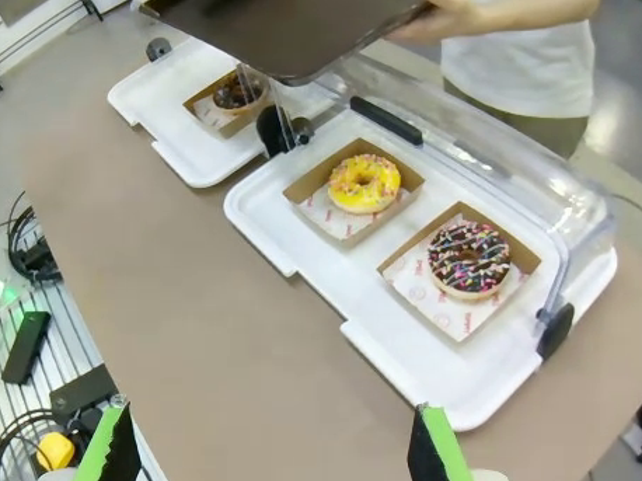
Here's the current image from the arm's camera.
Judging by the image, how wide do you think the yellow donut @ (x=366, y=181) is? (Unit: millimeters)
91 millimeters.

